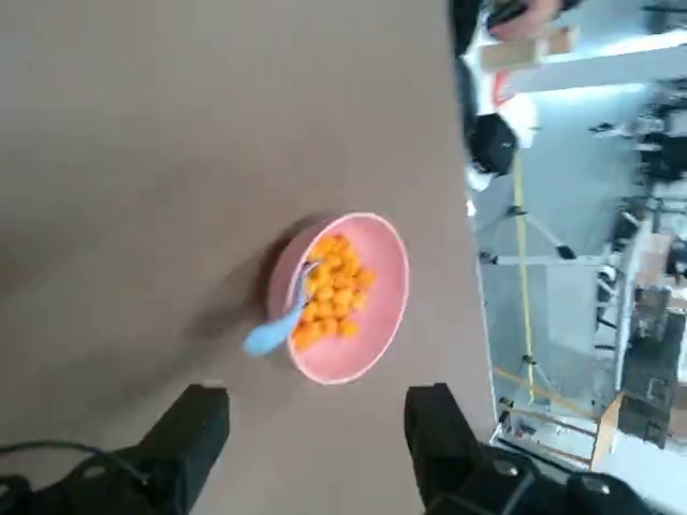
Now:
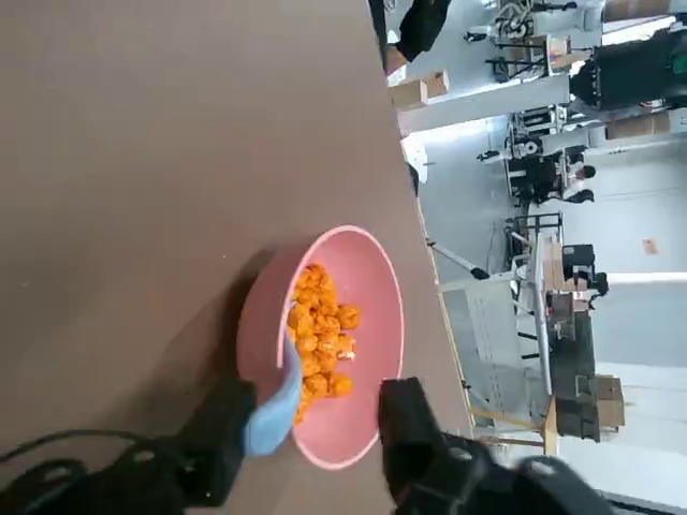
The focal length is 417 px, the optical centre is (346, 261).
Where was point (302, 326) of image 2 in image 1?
[321, 281]
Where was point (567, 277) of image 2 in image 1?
[668, 273]
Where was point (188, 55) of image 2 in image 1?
[263, 75]
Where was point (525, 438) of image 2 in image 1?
[580, 425]
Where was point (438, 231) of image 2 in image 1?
[534, 200]
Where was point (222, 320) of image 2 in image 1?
[264, 267]
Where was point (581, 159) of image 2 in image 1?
out of view
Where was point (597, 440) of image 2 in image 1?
[661, 447]
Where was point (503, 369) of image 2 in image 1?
[572, 354]
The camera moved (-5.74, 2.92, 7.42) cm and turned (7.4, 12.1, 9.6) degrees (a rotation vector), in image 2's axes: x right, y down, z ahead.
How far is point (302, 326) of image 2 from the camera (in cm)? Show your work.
Match in image 1: (321, 281)
Lens distortion: small
With the camera's turn undone = (321, 281) rotated by (-7.4, -12.1, -9.6) degrees = (238, 349)
Disparity in x = 238 − 302 = -64 px
Pixels from centre = 238 − 346 = -108 px
Depth = (focal length × move right − pixels from centre × move ahead) / disparity = (417 × (-5.74) − (-108) × 7.42) / (-64) = (-2393.58 − (-801.36)) / (-64) = -1592.22 / (-64) = 24.9 cm
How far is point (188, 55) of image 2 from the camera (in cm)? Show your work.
Match in image 1: (263, 75)
Lens distortion: small
With the camera's turn undone = (263, 75) rotated by (-7.4, -12.1, -9.6) degrees = (145, 149)
Disparity in y = 149 − 55 = 94 px
Pixels from centre = 149 − 261 = -112 px
Depth = (focal length × move down − pixels from centre × move ahead) / disparity = (417 × 2.92 − (-112) × 7.42) / 94 = (1217.64 − (-831.04)) / 94 = 2048.68 / 94 = 21.8 cm
